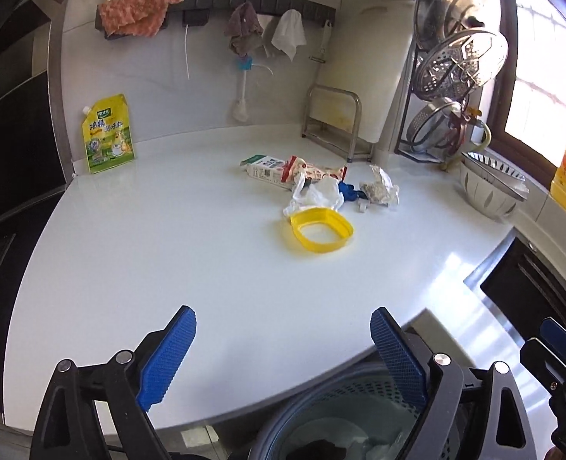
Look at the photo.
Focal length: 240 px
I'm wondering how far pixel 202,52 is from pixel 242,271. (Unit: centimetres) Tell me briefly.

Close to 53.0 cm.

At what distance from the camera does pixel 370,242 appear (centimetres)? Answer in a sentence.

Its depth is about 29.9 cm.

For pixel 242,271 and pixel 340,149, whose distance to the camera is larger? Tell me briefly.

Pixel 340,149, by depth.

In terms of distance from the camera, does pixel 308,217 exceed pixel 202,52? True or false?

false

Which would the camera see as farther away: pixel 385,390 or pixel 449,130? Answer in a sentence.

Pixel 449,130 is farther.

